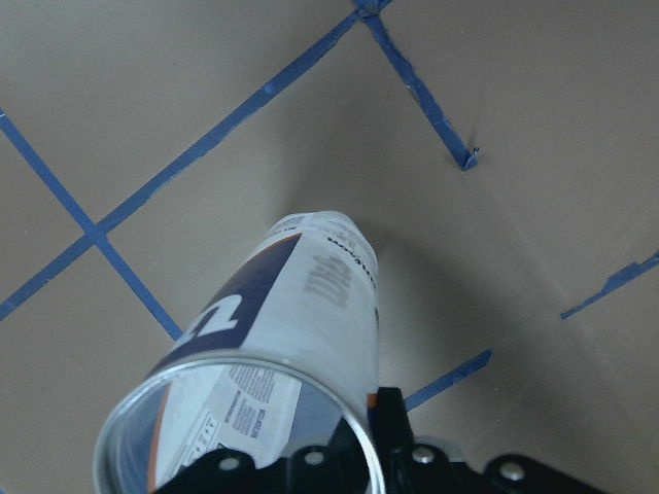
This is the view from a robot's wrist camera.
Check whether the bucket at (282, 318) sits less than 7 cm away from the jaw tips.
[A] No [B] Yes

[B] Yes

